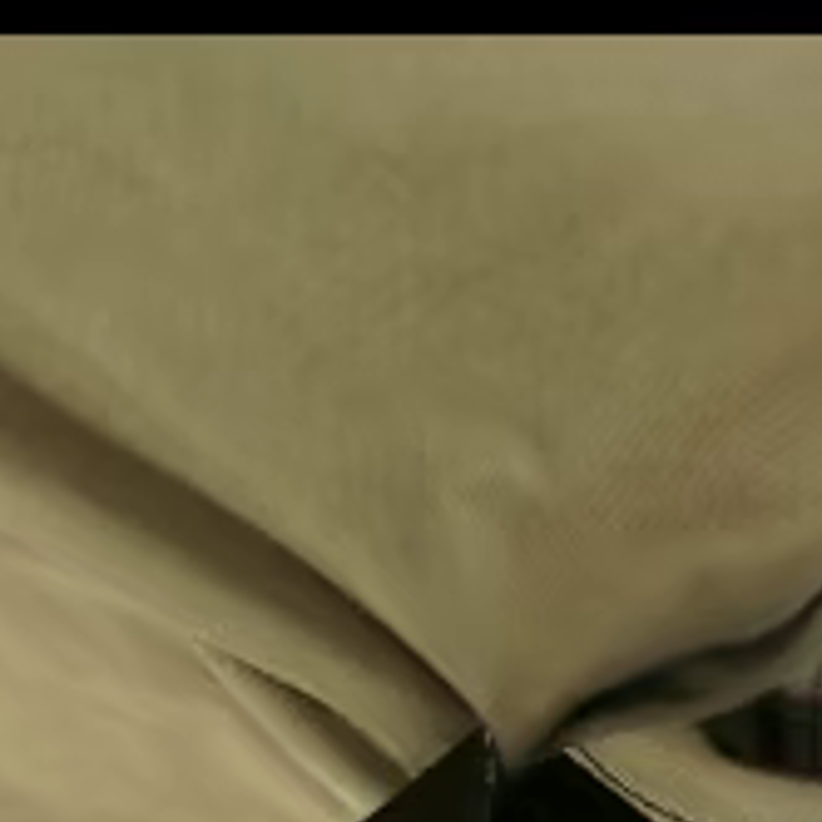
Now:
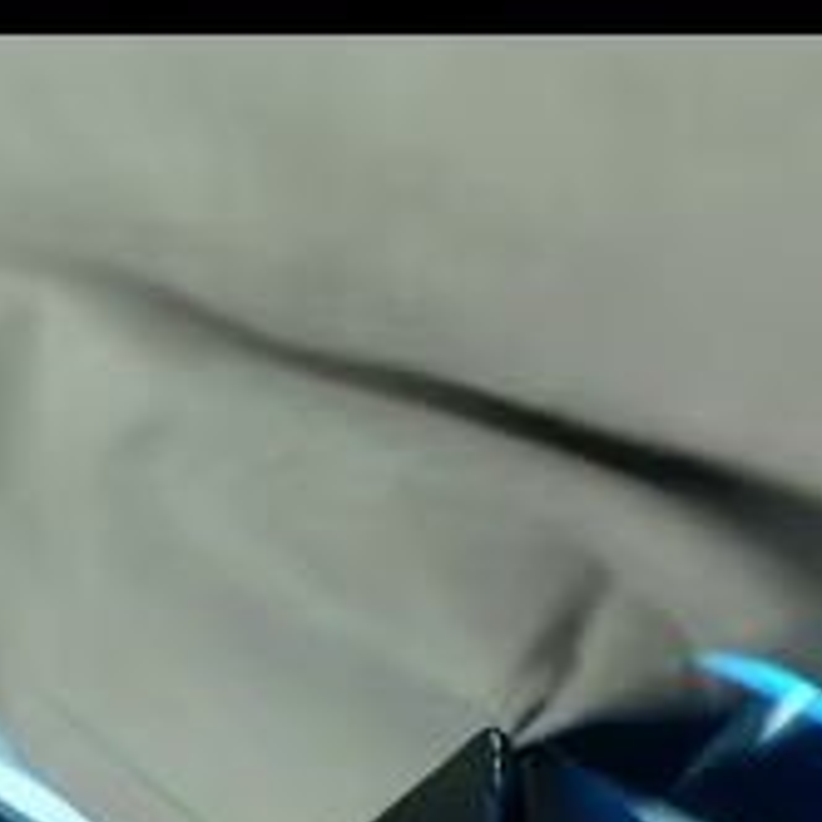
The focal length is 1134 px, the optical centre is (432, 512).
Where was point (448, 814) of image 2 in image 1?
on the gripper
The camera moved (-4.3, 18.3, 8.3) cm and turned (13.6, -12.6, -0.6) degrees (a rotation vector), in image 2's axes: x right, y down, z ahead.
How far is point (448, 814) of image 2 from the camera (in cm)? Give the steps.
Same point in image 1: it moves with the camera, so can't triangulate
Estimated depth ≈ 15.1 cm
